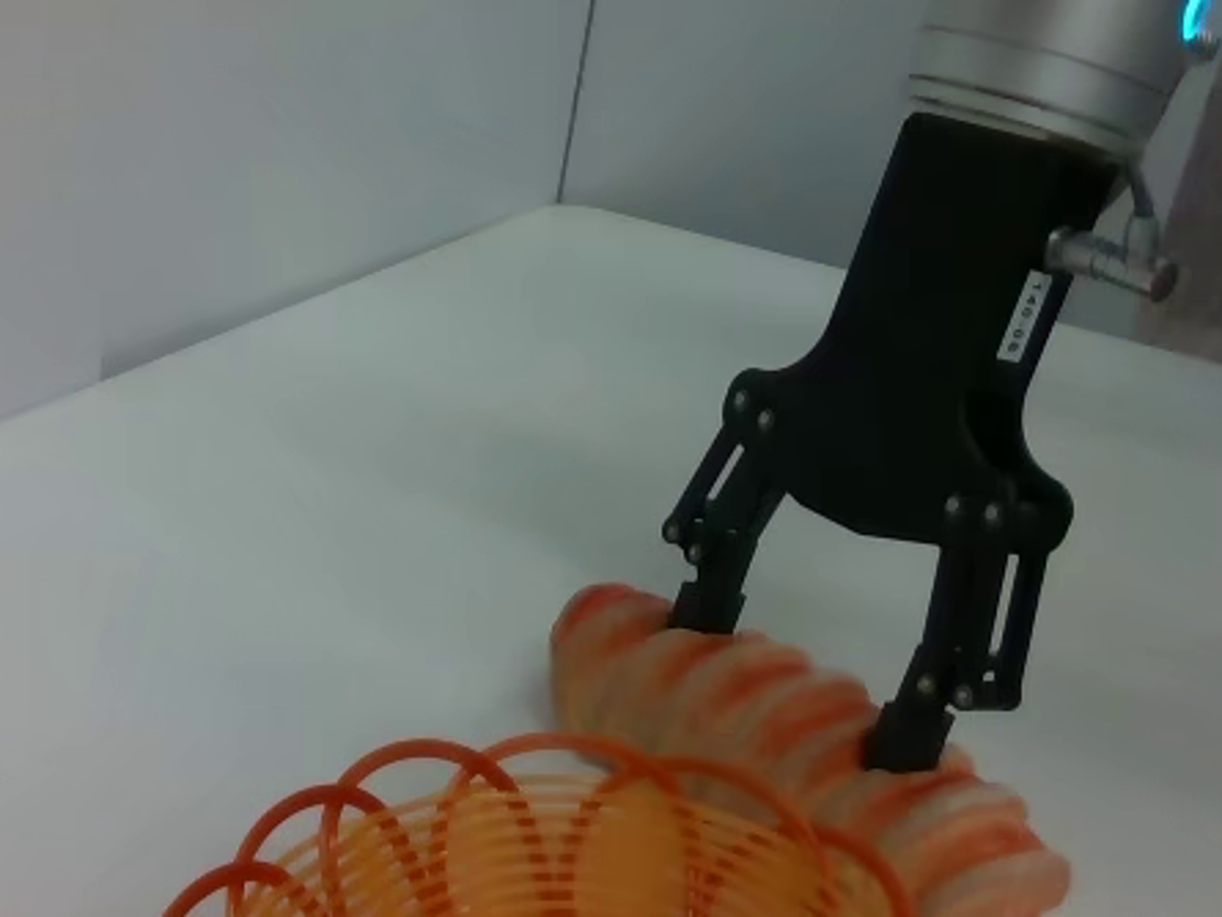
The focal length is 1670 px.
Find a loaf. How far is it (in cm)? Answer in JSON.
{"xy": [781, 739], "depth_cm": 37.6}
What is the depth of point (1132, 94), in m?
0.324
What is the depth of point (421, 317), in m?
0.705
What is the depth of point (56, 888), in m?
0.357
